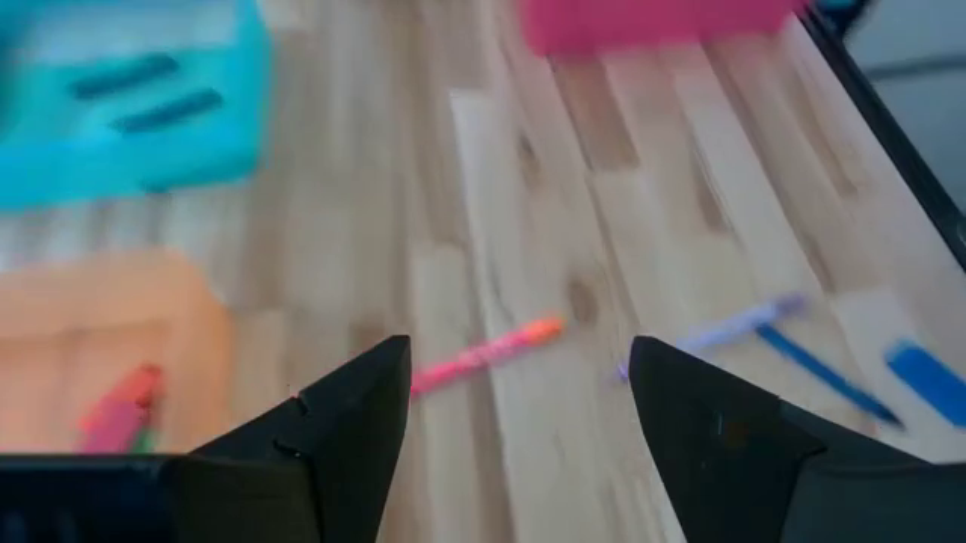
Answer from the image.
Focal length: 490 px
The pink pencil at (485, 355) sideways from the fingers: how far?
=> Left 0.012m.
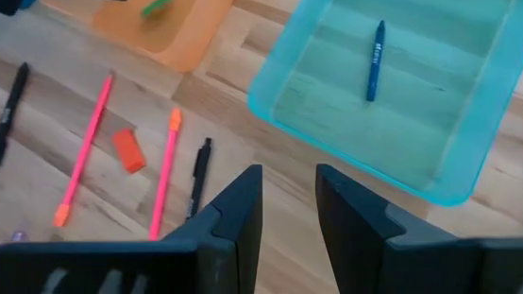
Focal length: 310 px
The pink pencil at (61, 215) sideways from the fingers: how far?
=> Left 0.236m.
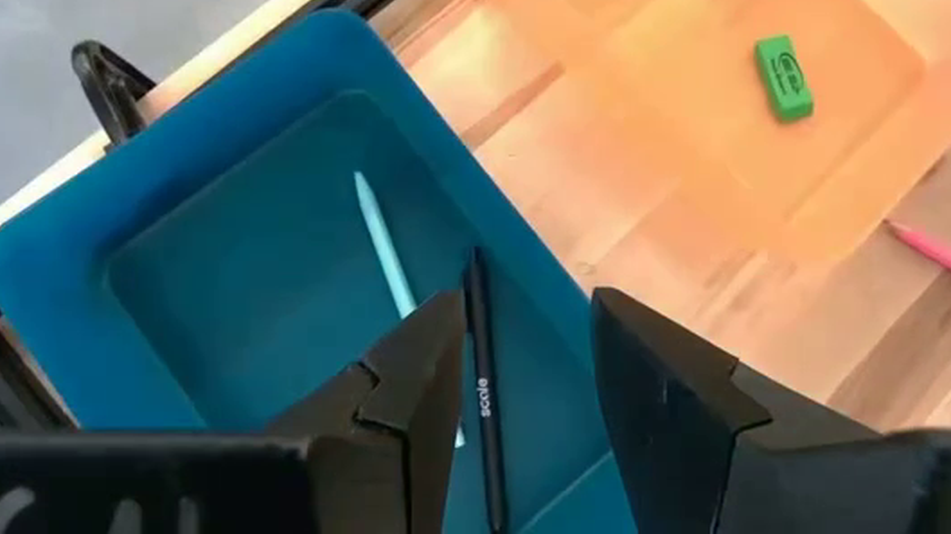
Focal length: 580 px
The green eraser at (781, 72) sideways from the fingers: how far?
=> Right 0.157m.
